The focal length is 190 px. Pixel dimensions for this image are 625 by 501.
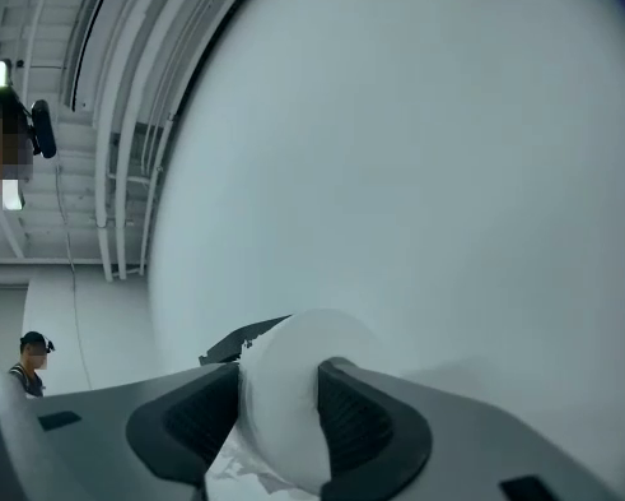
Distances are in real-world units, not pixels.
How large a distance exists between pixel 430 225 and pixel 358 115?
15.0 centimetres

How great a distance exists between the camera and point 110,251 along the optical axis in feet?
4.79

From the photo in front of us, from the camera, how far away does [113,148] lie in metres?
0.90

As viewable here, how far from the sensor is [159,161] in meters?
1.07

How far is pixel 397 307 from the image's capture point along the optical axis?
171 mm

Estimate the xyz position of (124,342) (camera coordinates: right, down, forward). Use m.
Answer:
(-1.968, 0.967, 1.306)

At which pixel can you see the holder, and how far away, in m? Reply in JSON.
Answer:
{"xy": [241, 339], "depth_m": 0.171}

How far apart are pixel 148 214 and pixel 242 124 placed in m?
1.62

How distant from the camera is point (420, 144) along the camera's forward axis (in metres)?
0.16

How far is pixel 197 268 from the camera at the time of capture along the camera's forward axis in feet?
1.68

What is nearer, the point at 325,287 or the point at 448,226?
the point at 448,226

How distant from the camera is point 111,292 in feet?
4.98

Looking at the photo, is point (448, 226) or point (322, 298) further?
point (322, 298)

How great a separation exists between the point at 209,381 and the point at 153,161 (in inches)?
69.22

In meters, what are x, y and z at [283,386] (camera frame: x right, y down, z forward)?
(-0.013, 0.068, 0.082)

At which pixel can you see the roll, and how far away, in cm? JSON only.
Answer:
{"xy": [289, 388], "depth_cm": 8.4}

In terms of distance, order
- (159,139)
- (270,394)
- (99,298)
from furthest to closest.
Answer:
(99,298), (159,139), (270,394)

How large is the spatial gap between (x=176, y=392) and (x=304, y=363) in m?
0.06

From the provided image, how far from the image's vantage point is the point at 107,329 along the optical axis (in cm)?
126.2
